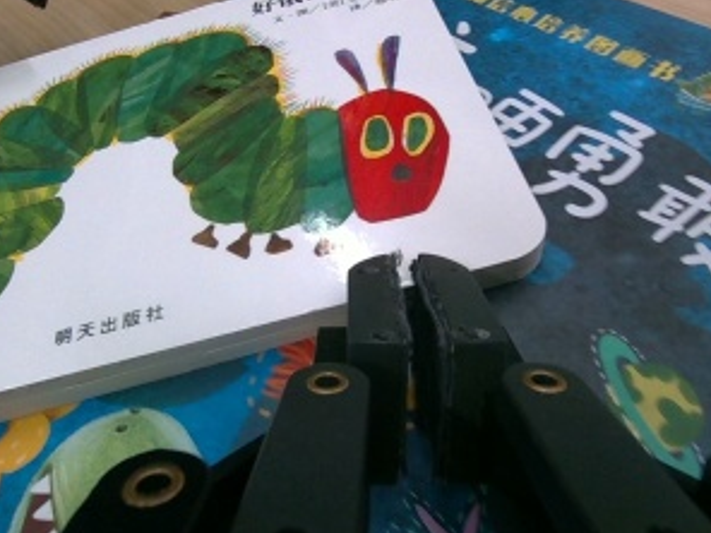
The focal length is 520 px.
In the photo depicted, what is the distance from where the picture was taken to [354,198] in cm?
11.0

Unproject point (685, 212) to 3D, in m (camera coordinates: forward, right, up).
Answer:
(0.114, 0.073, 0.012)

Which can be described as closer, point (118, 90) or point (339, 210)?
point (339, 210)

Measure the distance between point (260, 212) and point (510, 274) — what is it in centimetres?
5.4

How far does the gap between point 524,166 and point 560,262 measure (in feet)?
0.096

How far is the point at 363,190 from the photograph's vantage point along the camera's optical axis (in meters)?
0.111

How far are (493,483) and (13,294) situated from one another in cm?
10.5

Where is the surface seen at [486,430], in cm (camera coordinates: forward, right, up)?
(7.4, 1.9, -2.4)

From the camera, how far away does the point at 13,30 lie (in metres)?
0.293

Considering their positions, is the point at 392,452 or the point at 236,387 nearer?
the point at 392,452

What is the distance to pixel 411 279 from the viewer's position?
94mm

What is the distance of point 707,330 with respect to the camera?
10.0 cm

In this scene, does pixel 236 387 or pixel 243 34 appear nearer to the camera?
pixel 236 387

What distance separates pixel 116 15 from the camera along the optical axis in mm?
277

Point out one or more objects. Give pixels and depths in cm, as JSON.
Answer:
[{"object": "white book", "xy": [154, 222], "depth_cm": 11.9}, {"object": "large blue picture book", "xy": [671, 198], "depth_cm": 11.7}]

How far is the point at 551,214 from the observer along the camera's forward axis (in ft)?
0.399

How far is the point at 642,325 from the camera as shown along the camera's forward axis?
10.3 cm

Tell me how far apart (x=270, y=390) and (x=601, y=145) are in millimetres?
99
